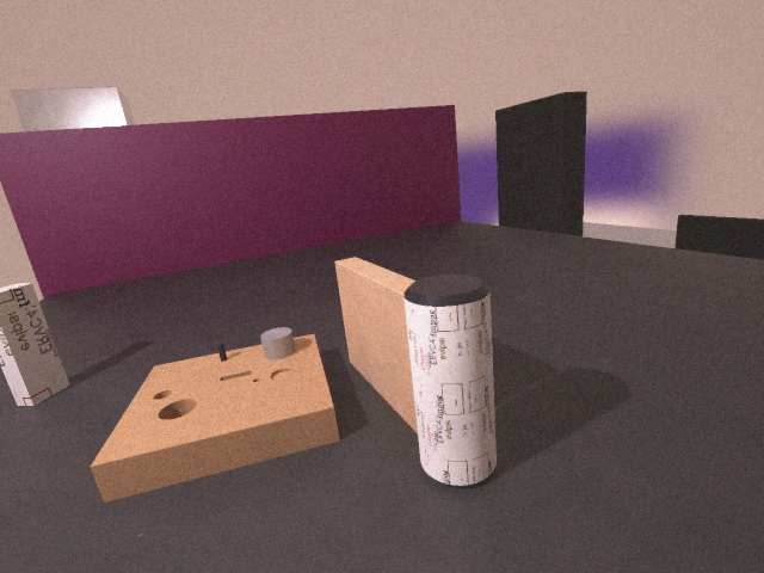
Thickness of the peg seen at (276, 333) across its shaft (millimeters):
32 mm
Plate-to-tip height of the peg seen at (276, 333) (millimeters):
23 mm
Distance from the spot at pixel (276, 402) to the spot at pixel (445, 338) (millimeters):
173 mm
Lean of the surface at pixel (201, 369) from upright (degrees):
90 degrees
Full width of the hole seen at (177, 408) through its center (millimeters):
30 mm
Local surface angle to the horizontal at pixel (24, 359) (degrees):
90 degrees
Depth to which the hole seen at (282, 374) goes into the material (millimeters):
3 mm
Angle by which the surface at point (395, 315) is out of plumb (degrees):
0 degrees
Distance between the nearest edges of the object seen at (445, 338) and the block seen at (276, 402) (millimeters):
70 mm
